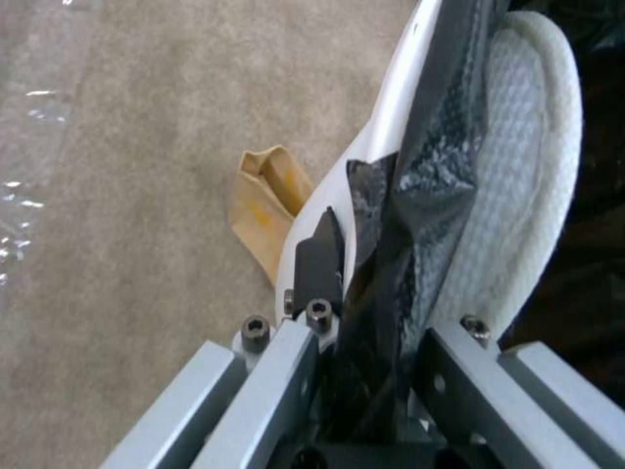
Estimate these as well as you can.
please estimate depth for the tan paper bag near (x=263, y=208)
No need to be exact. I'd say 471 millimeters.
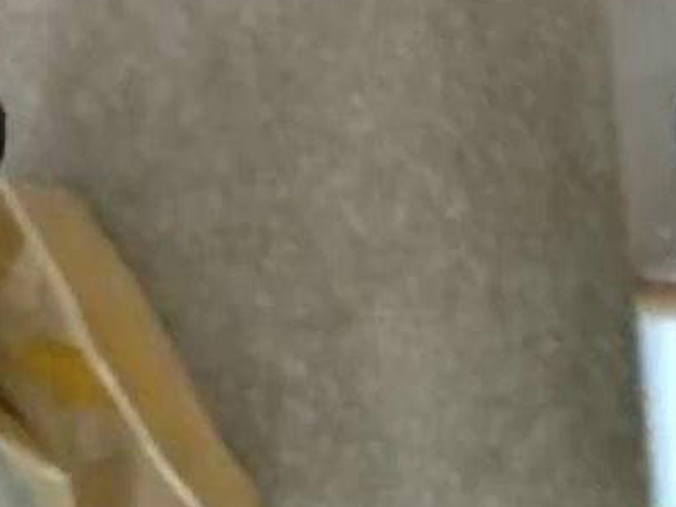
please estimate depth for the tan paper bag near (x=122, y=468)
No need to be exact. I'd say 312 millimeters.
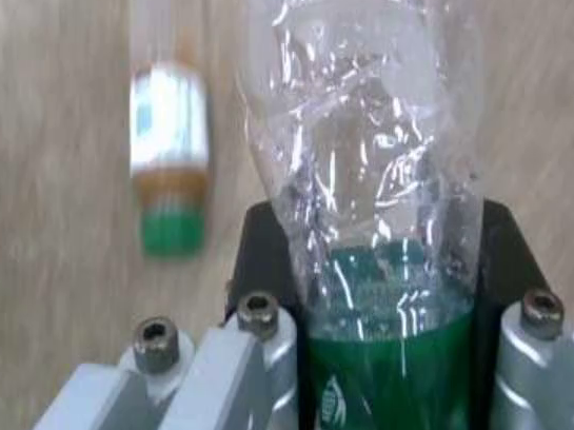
please estimate depth for the floor bottle near (x=171, y=141)
No need to be exact. I'd say 341 millimeters.
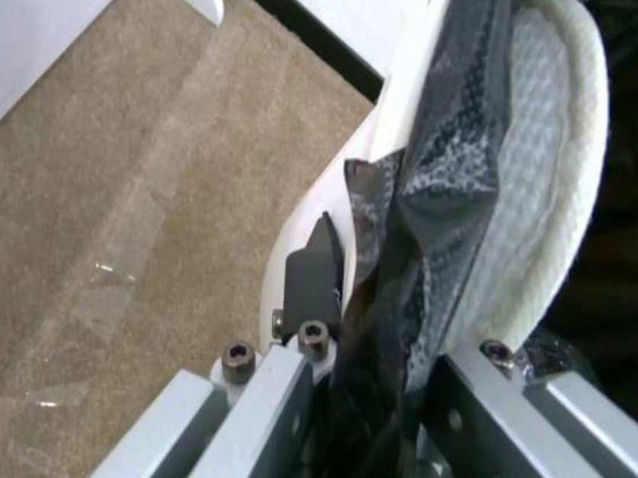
please estimate depth for pixel (x=114, y=344)
No need to be exact. I'd say 415 millimeters.
